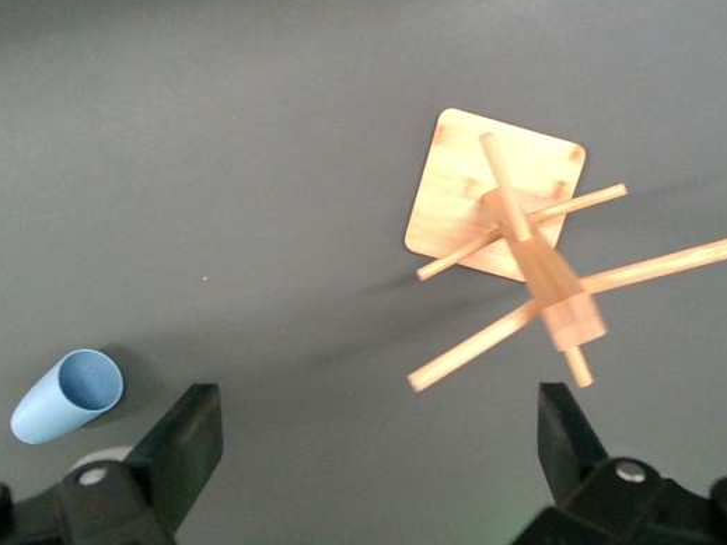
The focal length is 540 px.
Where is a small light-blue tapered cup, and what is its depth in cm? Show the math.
Pixel: (84, 384)
Edge pixels: (49, 372), (81, 426)
Size in pixels = √((81 − 49)² + (426 − 372)²) = 63 px
Actual size ≈ 7.1 cm
Distance = focal length × actual size ÷ size in pixels = 540 × 7.1 ÷ 63 = 60.9 cm
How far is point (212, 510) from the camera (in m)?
0.686
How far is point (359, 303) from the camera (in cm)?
62.9
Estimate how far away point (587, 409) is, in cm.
64.0
